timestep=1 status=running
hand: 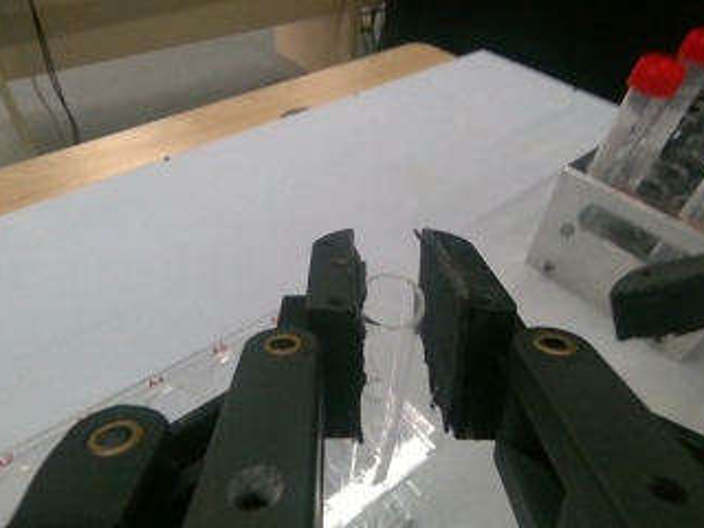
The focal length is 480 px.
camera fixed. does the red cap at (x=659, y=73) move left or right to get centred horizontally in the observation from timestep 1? left
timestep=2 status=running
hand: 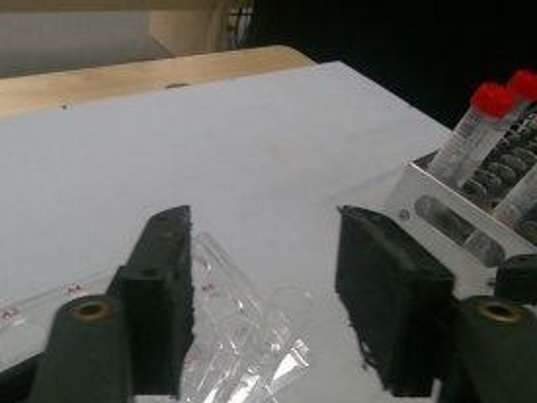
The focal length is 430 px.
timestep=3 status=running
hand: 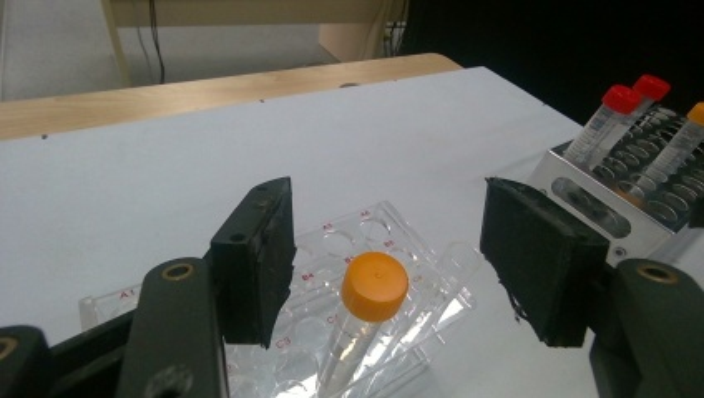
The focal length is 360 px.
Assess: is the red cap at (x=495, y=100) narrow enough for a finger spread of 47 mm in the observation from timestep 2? yes
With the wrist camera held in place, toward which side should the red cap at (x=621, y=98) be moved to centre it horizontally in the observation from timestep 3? left
